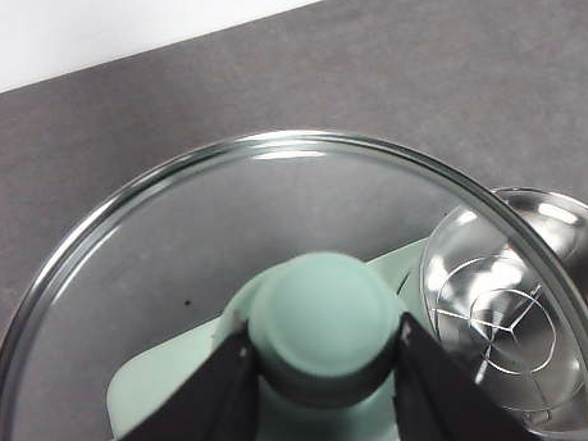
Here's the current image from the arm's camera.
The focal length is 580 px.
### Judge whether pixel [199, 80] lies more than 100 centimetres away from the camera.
No

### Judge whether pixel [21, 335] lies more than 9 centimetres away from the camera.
Yes

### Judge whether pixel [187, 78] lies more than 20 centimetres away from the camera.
Yes

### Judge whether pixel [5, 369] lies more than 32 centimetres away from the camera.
No

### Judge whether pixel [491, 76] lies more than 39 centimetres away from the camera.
Yes

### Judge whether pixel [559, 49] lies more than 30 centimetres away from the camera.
Yes

